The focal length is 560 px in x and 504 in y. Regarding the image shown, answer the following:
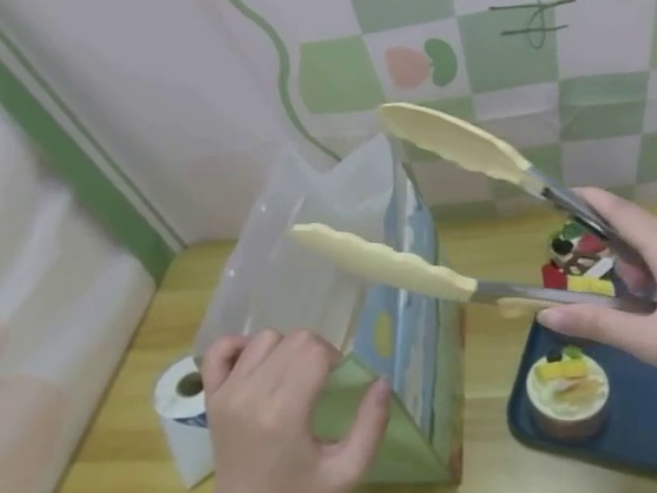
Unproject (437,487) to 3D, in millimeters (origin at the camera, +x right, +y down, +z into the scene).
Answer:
(95, 234, 487)

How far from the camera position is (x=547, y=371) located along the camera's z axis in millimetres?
444

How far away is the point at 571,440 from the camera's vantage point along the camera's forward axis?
1.525 feet

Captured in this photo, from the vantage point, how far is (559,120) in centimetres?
54.2

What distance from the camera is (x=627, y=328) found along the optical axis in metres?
0.235

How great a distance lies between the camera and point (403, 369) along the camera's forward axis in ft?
1.173

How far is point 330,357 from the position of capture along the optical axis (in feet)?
0.959

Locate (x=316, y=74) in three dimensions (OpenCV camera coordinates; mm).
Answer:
(-10, -183, 553)

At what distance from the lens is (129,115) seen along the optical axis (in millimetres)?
661

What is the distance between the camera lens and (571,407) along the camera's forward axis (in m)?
0.421

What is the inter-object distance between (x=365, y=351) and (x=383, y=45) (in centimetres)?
33.1

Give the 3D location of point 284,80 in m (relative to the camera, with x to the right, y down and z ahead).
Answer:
(-0.040, -0.179, 0.567)

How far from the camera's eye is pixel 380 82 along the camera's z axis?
1.777ft

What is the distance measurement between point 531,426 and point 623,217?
303 millimetres
